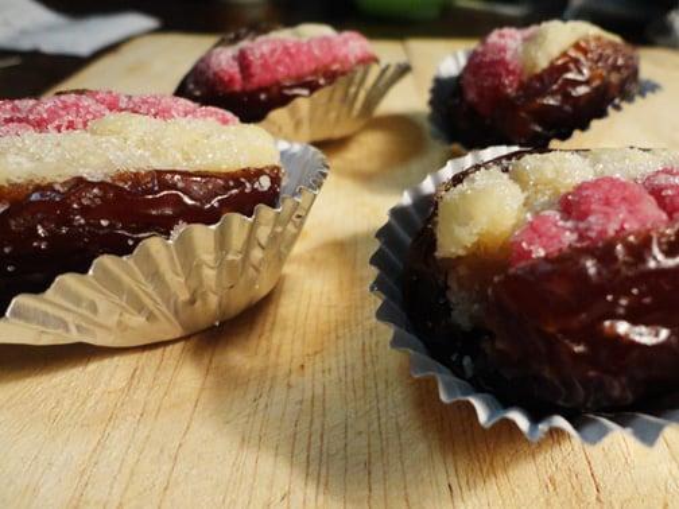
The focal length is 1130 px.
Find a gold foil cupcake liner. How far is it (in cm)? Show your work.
Pixel: (336, 105)
Edge pixels: (274, 135), (410, 69)
Span in pixels = sqrt((410 - 274)^2 + (135 - 69)^2) = 151 px
Physical span ≈ 3.3 cm
Depth = focal length * physical span / span in pixels = 1130 * 3.3 / 151 = 24.7 cm
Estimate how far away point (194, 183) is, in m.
0.185
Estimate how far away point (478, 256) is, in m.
0.171
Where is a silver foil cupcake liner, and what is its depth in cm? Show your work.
Pixel: (450, 82)
Edge pixels: (431, 93), (658, 88)
Span in pixels = sqrt((658 - 431)^2 + (93 - 88)^2) = 227 px
Physical span ≈ 5.3 cm
Depth = focal length * physical span / span in pixels = 1130 * 5.3 / 227 = 26.4 cm
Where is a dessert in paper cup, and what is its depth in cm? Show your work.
Pixel: (294, 81)
Edge pixels: (186, 76), (394, 84)
Span in pixels = sqrt((394 - 186)^2 + (84 - 76)^2) = 208 px
Physical span ≈ 4.4 cm
Depth = focal length * physical span / span in pixels = 1130 * 4.4 / 208 = 23.9 cm
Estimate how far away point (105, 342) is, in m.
0.188
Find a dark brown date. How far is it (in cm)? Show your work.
Pixel: (260, 96)
Edge pixels: (177, 88), (344, 74)
Span in pixels = sqrt((344 - 177)^2 + (88 - 74)^2) = 168 px
Physical span ≈ 3.5 cm
Depth = focal length * physical span / span in pixels = 1130 * 3.5 / 168 = 23.5 cm
